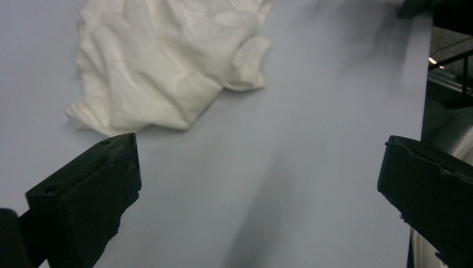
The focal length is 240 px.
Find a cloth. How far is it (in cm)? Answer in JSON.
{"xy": [167, 61], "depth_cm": 19.5}
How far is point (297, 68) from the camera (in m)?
0.254
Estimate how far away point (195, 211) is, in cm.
17.9
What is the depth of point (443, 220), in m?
0.067
